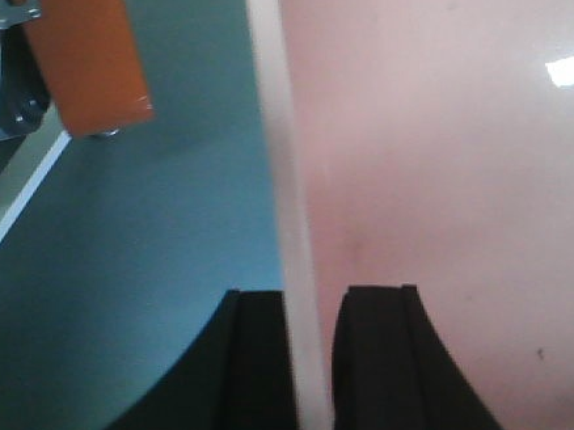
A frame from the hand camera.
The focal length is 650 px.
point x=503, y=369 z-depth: 18.9 cm.
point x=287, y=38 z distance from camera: 18.6 cm.
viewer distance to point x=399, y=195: 18.7 cm.
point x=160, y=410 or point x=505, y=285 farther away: Point x=505, y=285.
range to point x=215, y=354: 9.1 cm.
